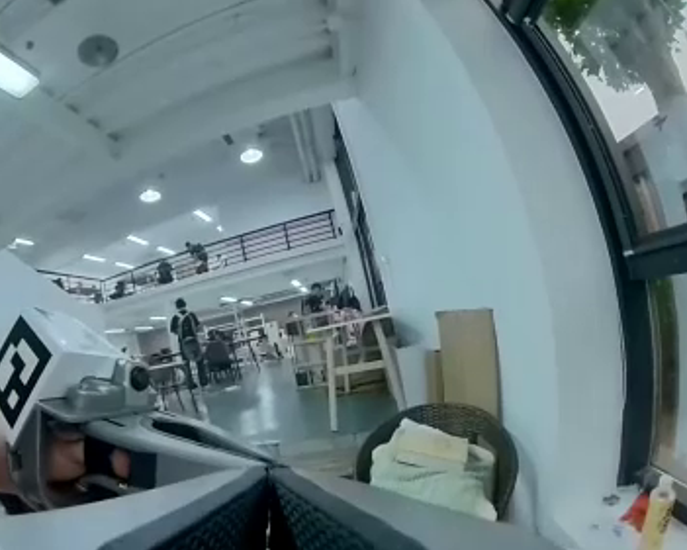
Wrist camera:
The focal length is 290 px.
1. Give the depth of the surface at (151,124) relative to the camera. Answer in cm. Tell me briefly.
The camera is separated from the surface at (151,124) by 190.3 centimetres.
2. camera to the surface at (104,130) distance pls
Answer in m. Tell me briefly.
The z-distance from the camera to the surface at (104,130) is 1.733 metres.
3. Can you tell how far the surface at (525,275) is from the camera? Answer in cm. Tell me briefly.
Measured from the camera, the surface at (525,275) is 81.1 centimetres away.
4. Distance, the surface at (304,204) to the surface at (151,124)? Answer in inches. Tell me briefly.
The surface at (304,204) and the surface at (151,124) are 117.0 inches apart.
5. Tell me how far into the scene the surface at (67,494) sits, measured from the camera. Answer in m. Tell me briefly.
The surface at (67,494) appears at a camera distance of 0.094 metres.
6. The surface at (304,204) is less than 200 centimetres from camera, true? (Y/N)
N
